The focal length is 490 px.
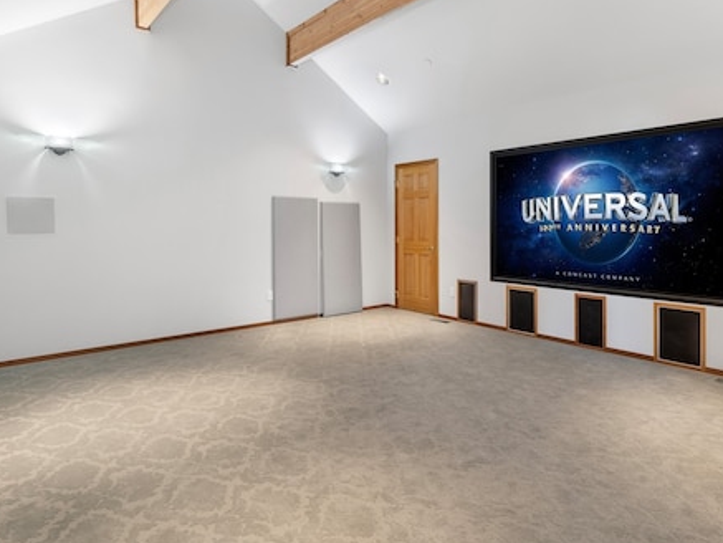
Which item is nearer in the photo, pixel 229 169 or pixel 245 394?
pixel 245 394

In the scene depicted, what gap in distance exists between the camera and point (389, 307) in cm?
795

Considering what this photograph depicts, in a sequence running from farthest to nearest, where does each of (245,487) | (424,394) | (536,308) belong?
(536,308) → (424,394) → (245,487)

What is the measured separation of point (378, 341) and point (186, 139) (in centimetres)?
327

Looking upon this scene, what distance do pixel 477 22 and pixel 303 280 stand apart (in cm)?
398

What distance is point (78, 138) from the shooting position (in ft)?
17.8

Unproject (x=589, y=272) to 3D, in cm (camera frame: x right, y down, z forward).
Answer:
(250, 1, 508)

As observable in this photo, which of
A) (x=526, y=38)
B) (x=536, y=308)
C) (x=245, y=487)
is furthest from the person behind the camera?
(x=536, y=308)

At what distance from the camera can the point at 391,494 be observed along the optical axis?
249 cm

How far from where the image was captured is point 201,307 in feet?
20.6

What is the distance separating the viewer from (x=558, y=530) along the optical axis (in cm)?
210

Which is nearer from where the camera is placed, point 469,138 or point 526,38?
point 526,38

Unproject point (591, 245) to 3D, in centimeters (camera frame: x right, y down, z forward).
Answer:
(250, -28, 503)

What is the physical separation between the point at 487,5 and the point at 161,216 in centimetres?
420

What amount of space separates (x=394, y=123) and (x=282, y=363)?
13.8 ft

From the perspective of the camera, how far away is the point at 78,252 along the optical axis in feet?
18.0

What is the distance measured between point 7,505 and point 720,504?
3.42 meters

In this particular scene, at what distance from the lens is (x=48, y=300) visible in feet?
17.6

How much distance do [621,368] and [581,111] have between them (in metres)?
2.74

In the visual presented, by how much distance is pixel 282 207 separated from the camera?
22.3ft

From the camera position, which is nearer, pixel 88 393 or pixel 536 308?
pixel 88 393

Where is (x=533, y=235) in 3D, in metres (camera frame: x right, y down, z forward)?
(2.06, -0.43, 5.63)

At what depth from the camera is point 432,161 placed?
7018 millimetres
